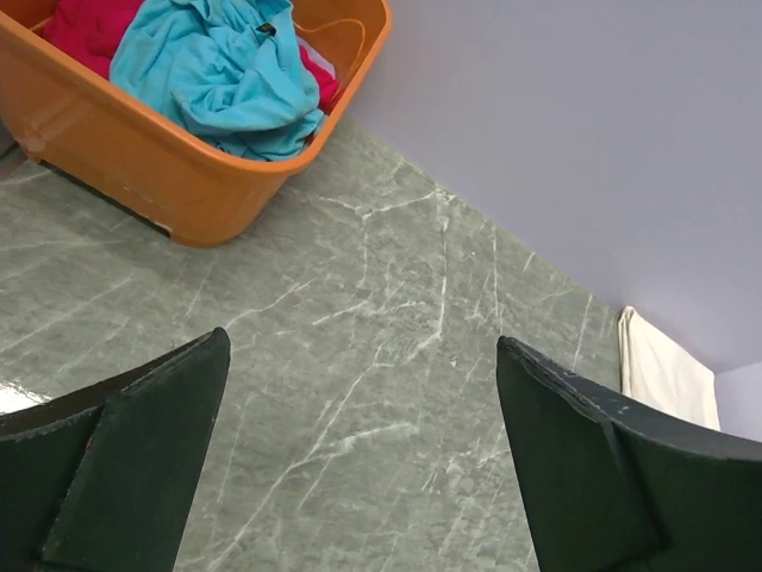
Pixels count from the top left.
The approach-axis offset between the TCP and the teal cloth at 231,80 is 33.5 cm.
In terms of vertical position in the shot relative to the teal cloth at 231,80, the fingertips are further down.
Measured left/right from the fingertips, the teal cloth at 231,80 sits 13.4 cm left.
